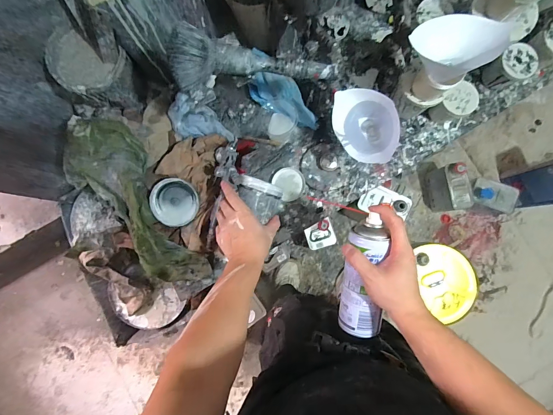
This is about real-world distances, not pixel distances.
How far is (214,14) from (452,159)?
3.584 feet

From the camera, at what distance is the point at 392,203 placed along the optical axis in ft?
3.344

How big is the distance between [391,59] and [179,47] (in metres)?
0.473

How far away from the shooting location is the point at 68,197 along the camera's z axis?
1042mm

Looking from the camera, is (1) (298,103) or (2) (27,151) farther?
(2) (27,151)

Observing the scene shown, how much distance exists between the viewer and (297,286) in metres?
1.253

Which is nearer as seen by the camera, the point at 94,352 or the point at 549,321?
the point at 549,321

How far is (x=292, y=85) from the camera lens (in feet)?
2.049

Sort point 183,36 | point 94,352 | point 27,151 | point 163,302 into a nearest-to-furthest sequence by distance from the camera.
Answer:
point 183,36
point 27,151
point 163,302
point 94,352

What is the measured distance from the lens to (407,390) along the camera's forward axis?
0.361 m

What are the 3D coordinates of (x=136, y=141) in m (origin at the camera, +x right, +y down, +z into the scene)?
(-0.273, -0.129, 0.610)

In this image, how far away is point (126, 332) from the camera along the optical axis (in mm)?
1032

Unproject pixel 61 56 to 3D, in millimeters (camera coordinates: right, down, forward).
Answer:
(-394, -277, 572)

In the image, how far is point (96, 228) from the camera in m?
1.035

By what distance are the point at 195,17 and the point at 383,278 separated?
528 millimetres

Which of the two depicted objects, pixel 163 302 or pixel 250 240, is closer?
pixel 250 240

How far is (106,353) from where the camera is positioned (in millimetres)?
1338

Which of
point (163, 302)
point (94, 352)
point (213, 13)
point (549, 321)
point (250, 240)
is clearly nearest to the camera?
point (250, 240)

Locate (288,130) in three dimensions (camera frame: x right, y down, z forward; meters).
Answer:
(0.026, -0.162, 0.660)

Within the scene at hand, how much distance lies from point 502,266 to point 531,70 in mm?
911

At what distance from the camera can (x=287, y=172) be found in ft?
2.187

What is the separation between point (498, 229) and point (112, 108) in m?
1.402

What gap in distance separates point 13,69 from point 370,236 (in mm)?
699
